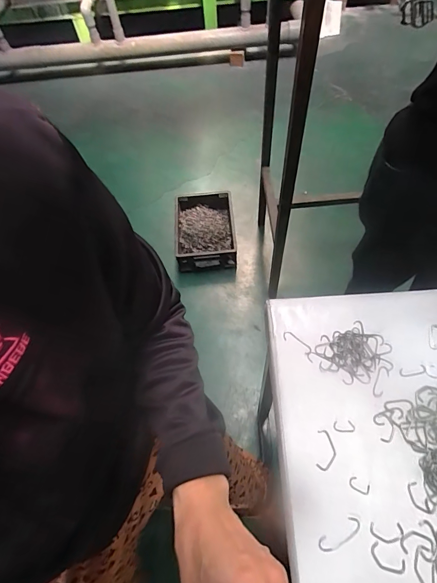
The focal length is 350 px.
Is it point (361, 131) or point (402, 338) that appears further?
point (361, 131)

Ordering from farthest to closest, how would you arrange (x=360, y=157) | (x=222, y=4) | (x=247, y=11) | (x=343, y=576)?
(x=222, y=4) > (x=247, y=11) > (x=360, y=157) > (x=343, y=576)

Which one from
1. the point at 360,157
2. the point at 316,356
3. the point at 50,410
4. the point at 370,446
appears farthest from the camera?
the point at 360,157

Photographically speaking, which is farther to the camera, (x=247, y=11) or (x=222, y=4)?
(x=222, y=4)

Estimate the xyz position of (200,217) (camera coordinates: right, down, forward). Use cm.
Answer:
(-7.5, -32.1, 147.1)

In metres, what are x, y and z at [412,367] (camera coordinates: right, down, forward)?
(0.253, 0.098, 0.458)

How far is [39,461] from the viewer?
0.760 feet

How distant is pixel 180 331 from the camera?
1.211 ft

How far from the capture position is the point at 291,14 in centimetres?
214.4

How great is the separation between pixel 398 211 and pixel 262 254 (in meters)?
0.829

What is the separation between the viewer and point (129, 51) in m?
2.139

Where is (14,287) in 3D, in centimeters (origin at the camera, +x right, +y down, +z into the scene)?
(-10.4, -0.3, 17.9)

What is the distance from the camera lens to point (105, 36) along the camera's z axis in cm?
207.0

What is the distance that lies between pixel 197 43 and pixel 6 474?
99.88 inches

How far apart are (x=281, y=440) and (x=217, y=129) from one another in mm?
1889

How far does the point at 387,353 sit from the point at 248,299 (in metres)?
0.932

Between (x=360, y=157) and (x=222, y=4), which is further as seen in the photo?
(x=222, y=4)

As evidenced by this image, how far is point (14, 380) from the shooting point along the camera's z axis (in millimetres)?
200

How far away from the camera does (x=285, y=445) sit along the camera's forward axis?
42.9 centimetres

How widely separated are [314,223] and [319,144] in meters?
0.450

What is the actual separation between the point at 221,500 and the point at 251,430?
37.65 inches

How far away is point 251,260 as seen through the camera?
4.903ft

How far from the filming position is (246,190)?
1.686 m
